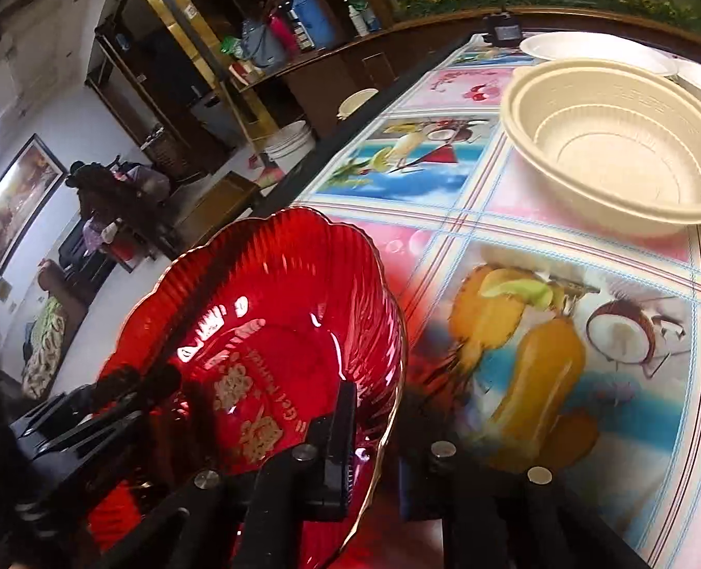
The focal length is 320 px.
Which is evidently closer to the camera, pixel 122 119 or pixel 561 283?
pixel 561 283

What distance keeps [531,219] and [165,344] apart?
235mm

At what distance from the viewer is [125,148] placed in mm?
3529

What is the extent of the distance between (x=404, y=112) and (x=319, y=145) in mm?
97

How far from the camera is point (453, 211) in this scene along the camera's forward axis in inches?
6.90

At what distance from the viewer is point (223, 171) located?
3144 millimetres

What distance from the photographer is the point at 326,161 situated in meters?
0.287

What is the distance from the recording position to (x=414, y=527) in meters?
0.087

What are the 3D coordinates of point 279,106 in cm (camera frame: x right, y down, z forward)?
(-46.1, -114.6, 178.7)

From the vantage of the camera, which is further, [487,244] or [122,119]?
[122,119]

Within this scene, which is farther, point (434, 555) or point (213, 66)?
point (213, 66)

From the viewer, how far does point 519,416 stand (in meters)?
0.097

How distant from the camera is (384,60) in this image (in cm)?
114.5

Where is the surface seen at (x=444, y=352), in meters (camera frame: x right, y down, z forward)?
(0.039, 0.028, 0.127)

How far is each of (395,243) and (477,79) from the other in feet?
0.877

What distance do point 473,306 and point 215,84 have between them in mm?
2350

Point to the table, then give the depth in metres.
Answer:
(537, 324), 0.115 metres

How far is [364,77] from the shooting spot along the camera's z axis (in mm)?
1207
